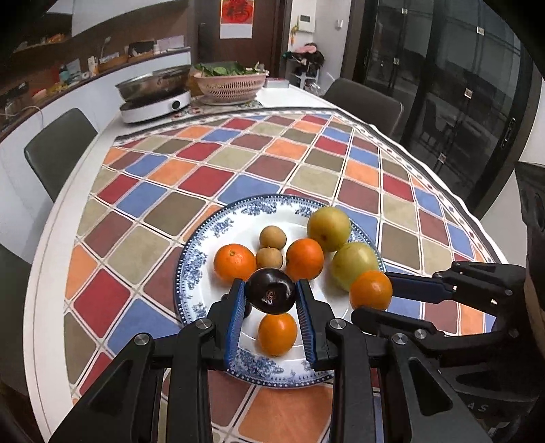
**camera distance: the spot at pixel column 331, row 405 less than the spot at pixel column 368, row 224?
Options: Yes | No**
Yes

**camera distance: the spot at pixel column 238, row 298 less than the spot at pixel column 299, row 143?
Options: Yes | No**
Yes

**camera distance: the spot at pixel column 375, row 350 less than the spot at pixel column 284, row 150?
Options: Yes | No**
Yes

**Where along the depth axis is the spot at pixel column 353, row 102, counting from the camera?
Options: 64.5 centimetres | 31.3 centimetres**
64.5 centimetres

**Estimate, in the real 3D scene, the distance from the spot at pixel column 375, row 350 to the spot at pixel column 368, row 224.
Options: 13.5 centimetres | 23.2 centimetres | 39.6 centimetres | 67.7 centimetres**
23.2 centimetres

